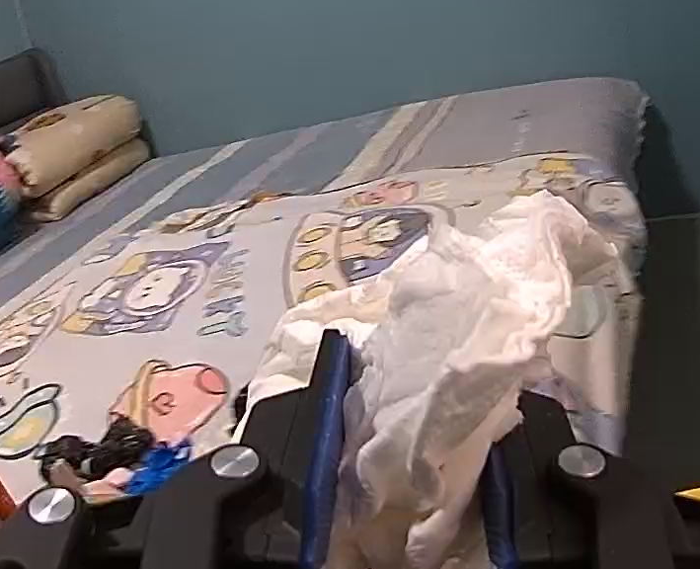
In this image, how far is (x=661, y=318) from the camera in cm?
126.4

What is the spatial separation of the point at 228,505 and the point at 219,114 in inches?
85.72

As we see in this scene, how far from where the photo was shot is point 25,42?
2.374m

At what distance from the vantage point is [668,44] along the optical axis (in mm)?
1370

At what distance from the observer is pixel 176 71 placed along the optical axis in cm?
209.6

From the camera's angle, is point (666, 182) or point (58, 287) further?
point (666, 182)

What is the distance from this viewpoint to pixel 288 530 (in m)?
0.076

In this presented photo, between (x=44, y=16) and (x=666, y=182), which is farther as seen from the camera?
(x=44, y=16)

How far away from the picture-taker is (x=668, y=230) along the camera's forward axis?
1.564 metres

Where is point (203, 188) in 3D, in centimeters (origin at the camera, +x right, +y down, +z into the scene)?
(-40.4, -25.6, 162.6)

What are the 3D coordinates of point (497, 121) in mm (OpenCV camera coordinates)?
(336, -371, 1327)

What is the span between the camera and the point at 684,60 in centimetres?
137.2

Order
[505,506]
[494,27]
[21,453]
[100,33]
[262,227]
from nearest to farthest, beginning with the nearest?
[505,506] < [21,453] < [262,227] < [494,27] < [100,33]

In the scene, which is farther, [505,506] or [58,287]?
[58,287]

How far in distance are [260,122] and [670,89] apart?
1349 millimetres

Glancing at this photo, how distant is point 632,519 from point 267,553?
47mm

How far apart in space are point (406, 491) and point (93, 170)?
216.0 centimetres

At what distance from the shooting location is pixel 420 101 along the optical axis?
5.789 ft

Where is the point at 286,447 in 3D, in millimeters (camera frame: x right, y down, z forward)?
(-10, 25, 91)

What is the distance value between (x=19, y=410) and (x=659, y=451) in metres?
1.008

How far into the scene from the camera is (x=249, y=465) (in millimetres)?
83

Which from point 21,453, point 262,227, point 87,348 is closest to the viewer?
point 21,453

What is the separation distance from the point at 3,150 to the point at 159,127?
2.317ft
